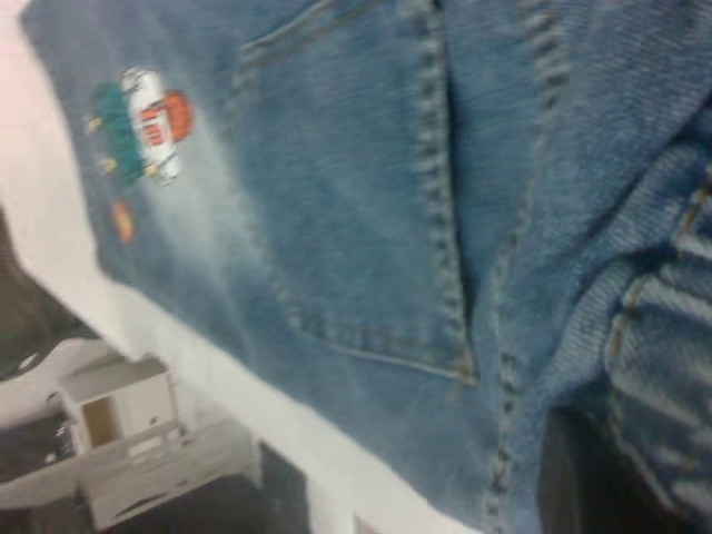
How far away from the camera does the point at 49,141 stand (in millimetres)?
524

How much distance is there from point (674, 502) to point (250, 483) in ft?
4.435

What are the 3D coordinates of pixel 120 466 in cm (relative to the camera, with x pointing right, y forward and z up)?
(-50.6, 151.0, -43.0)

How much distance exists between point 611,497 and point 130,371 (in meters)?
3.572

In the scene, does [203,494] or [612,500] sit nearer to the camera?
[612,500]

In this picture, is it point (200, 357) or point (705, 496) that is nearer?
point (705, 496)

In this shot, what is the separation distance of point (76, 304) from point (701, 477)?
1.990 feet

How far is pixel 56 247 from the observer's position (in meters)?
0.624

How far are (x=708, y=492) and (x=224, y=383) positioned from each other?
0.307m

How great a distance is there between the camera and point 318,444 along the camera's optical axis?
30.7 cm

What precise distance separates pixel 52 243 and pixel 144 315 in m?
0.226

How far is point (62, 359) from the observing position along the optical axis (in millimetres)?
3434

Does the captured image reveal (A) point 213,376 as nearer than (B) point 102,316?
Yes

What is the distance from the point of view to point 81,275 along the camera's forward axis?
573mm

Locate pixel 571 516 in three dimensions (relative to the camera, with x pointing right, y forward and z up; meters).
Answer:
(0.029, 0.089, -0.032)

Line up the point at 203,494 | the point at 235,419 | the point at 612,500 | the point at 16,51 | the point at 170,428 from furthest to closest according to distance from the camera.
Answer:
the point at 170,428
the point at 203,494
the point at 16,51
the point at 235,419
the point at 612,500

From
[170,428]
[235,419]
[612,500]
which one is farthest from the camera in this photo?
[170,428]

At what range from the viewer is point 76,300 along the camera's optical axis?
0.622m

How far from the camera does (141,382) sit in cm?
338.1

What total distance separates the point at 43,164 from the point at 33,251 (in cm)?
18.8

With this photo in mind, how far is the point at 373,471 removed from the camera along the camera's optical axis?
0.272 meters

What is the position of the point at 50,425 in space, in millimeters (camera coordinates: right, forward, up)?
(-1529, 3496, -783)

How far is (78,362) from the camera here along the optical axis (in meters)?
3.481
